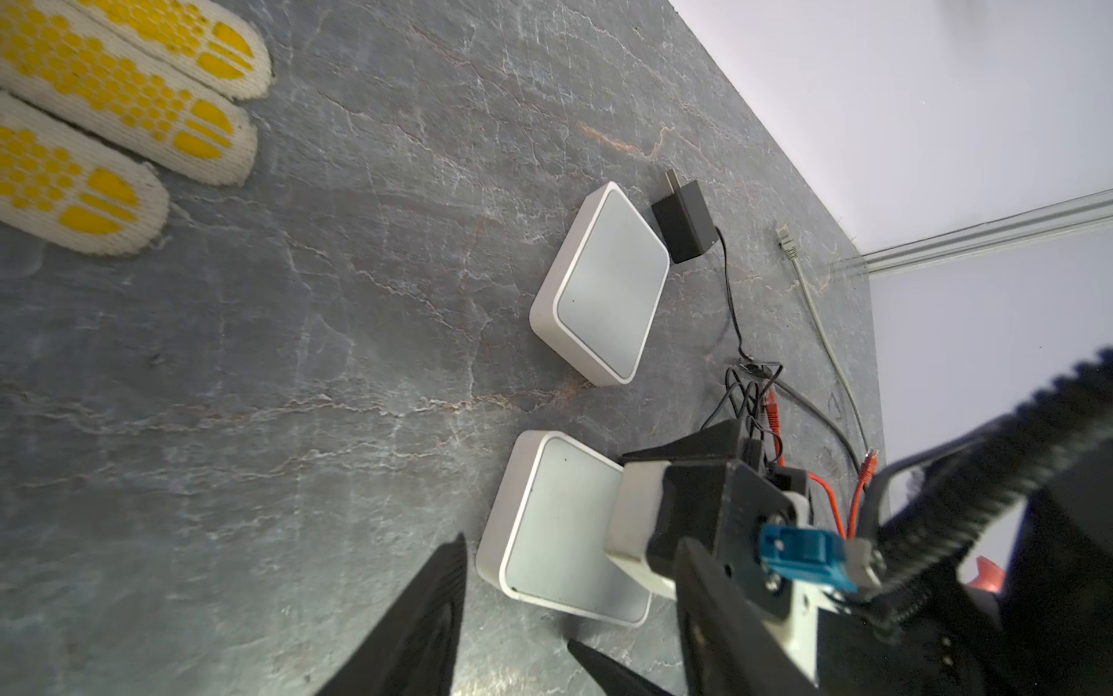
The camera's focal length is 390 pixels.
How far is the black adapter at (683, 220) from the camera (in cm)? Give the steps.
Physical span ≈ 6.3 cm
Endpoints: (666, 174), (698, 256)
Apparent span = sqrt((698 - 666)^2 + (256 - 174)^2) = 88 px
Depth = focal length * physical span / apparent span = 390 * 6.3 / 88 = 27.9 cm
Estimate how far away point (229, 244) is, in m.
0.139
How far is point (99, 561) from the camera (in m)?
0.112
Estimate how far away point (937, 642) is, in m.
0.136
